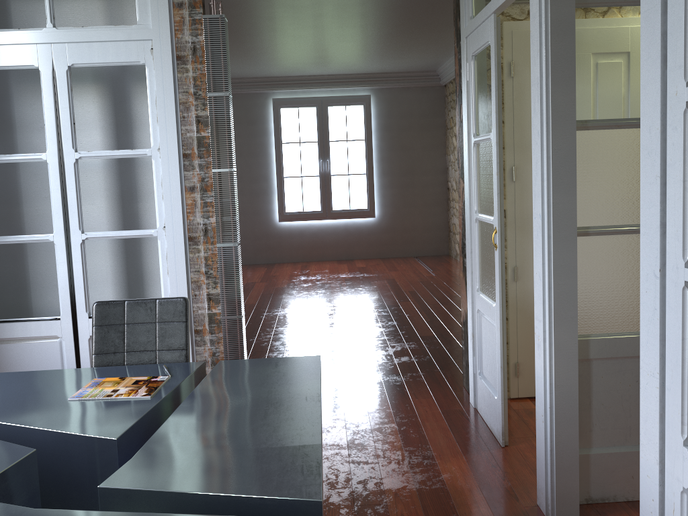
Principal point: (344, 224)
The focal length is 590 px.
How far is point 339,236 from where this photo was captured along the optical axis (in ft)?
32.3

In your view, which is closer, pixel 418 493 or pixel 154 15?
pixel 418 493

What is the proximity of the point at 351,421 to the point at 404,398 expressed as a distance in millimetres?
476

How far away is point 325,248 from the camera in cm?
985

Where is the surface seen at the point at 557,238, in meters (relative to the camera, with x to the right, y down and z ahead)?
(0.83, 0.06, 2.32)

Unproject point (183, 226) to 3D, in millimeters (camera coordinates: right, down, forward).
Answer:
(-864, 7, 3206)

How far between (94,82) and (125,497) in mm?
2616

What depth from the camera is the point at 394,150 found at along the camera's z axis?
9.76m

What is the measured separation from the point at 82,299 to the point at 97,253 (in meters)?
0.41

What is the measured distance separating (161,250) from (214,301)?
0.40 metres

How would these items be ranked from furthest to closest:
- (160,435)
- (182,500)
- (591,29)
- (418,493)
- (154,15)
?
(154,15)
(418,493)
(591,29)
(160,435)
(182,500)

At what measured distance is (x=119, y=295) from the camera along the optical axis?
3577 millimetres

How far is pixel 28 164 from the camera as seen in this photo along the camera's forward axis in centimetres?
349

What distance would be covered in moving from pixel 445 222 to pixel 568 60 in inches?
303

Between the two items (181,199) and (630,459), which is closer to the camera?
(630,459)

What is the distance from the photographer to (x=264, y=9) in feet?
18.3

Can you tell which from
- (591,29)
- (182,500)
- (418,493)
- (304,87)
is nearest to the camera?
(182,500)

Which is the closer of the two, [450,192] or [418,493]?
[418,493]

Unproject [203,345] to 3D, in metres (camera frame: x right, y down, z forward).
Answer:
(-0.77, 0.66, 3.26)

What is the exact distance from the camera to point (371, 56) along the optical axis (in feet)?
26.6

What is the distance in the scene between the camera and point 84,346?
3.24 m

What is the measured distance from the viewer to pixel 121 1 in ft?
11.3

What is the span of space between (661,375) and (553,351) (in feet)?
2.66
